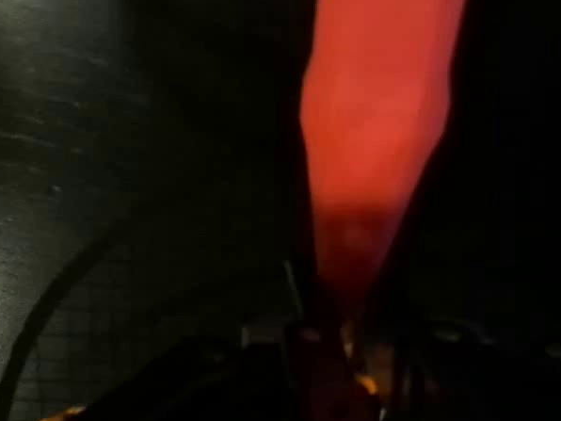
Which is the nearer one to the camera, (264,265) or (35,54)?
(35,54)

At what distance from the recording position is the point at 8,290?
234 mm

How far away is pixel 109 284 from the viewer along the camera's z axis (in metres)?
0.235

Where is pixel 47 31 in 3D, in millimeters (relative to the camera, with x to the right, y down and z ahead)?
(-67, -51, 194)

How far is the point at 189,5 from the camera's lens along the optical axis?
0.632 ft

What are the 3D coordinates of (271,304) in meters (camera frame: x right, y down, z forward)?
(-0.003, 0.033, 0.240)

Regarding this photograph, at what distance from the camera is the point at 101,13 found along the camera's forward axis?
192 mm

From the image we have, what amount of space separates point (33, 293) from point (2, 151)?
0.054m

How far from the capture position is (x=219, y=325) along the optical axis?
0.244 metres

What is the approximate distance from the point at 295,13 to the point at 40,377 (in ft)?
0.531

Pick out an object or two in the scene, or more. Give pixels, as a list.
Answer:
- handle (384, 45)

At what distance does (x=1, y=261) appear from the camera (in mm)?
229

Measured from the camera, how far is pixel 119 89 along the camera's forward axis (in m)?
0.203

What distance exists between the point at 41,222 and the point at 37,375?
6.6 cm

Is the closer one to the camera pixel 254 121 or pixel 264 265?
pixel 254 121

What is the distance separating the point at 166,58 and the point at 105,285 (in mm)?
83

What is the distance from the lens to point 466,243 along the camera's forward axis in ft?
0.760
